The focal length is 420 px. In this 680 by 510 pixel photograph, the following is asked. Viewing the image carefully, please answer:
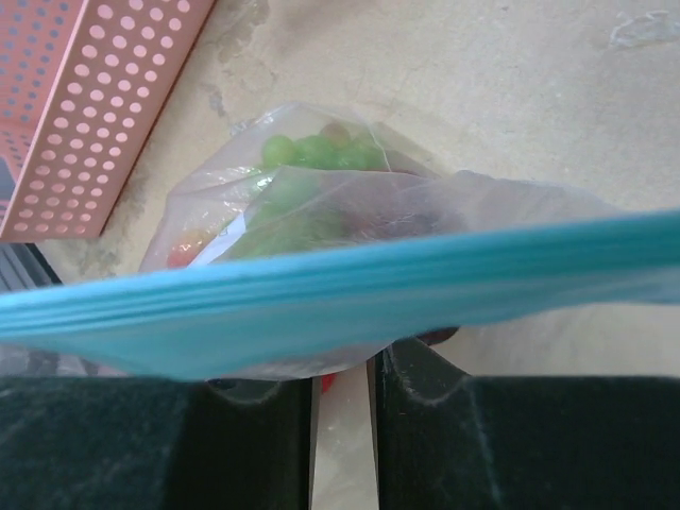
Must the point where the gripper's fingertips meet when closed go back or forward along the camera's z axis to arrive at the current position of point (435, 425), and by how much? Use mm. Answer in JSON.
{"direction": "back", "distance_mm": 104}

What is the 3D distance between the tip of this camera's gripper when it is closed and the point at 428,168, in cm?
10.9

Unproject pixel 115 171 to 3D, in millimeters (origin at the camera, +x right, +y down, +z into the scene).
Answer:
(-208, -80, 372)

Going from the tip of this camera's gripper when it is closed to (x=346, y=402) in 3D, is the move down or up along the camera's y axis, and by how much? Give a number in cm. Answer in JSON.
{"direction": "down", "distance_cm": 6.9}

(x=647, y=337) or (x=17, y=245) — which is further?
(x=17, y=245)

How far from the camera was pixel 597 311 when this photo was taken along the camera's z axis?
18.0cm

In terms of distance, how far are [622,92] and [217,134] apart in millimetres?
263

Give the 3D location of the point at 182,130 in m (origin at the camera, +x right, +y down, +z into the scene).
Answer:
(-0.138, -0.109, 0.346)

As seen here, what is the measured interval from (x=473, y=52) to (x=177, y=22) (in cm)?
23.2

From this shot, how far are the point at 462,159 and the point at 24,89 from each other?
0.49 meters

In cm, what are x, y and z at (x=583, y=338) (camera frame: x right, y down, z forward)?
(10.4, 3.4, 18.2)

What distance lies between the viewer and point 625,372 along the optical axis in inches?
6.84

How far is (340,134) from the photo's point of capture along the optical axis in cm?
23.9

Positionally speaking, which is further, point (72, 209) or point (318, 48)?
point (72, 209)

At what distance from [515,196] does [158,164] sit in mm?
300

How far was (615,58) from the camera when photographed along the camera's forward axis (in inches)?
7.02

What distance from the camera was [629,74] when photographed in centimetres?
17.5

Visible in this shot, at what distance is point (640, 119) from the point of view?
17.3 centimetres

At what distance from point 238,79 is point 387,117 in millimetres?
137

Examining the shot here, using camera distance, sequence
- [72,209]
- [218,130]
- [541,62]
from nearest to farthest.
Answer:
1. [541,62]
2. [218,130]
3. [72,209]

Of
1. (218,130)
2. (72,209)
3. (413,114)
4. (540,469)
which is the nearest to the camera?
(540,469)

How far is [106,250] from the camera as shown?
0.41 m

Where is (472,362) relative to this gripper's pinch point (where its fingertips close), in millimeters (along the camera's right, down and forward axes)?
(64, 36, 60)

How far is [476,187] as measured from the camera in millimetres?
208

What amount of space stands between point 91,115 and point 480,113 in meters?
0.29

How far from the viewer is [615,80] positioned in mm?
178

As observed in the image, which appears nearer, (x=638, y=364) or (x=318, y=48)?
(x=638, y=364)
